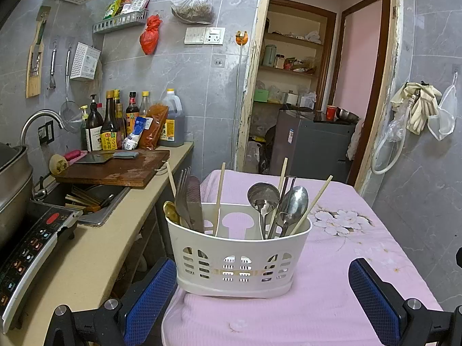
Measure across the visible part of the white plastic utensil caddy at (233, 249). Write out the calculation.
True span ≈ 17.0 cm
Edges: (172, 247), (300, 253)
Span in pixels = √((300 - 172)² + (253 - 247)²) = 128 px
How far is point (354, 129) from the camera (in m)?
1.362
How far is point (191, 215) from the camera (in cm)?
26.8
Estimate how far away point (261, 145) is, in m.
2.099
